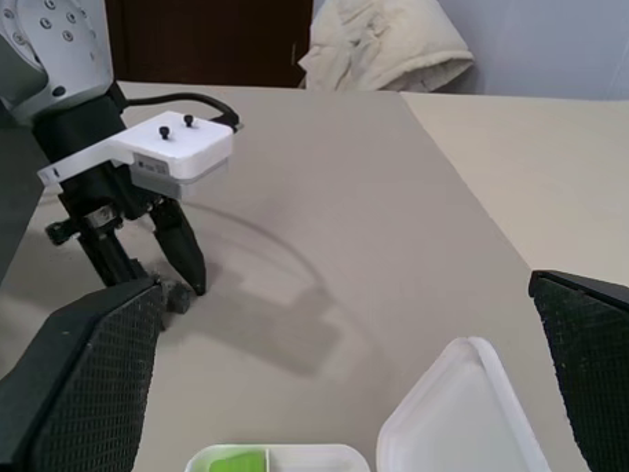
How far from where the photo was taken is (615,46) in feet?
2.606

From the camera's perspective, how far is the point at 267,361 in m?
0.319

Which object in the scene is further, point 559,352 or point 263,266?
point 263,266

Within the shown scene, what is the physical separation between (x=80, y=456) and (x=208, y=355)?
0.259 metres

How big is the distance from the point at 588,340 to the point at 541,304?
0.017 m

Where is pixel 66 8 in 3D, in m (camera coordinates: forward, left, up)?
(0.274, 0.125, 0.114)

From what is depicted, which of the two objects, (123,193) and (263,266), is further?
(263,266)

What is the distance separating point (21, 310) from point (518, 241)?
0.368 m

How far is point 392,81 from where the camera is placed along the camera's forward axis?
3.971 feet

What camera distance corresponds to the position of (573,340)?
3.45 inches

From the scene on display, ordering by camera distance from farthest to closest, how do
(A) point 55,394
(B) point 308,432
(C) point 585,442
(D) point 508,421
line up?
(B) point 308,432, (D) point 508,421, (C) point 585,442, (A) point 55,394

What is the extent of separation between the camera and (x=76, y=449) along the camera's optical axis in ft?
0.207

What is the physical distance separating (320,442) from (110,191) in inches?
6.85

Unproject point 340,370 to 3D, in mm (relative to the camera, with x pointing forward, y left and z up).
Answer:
(318, -16, -80)

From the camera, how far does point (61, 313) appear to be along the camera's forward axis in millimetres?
76

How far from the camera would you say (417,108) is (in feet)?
2.216

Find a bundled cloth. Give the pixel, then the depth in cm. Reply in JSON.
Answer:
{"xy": [388, 36], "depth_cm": 121.4}

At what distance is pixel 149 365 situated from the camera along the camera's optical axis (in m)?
0.092
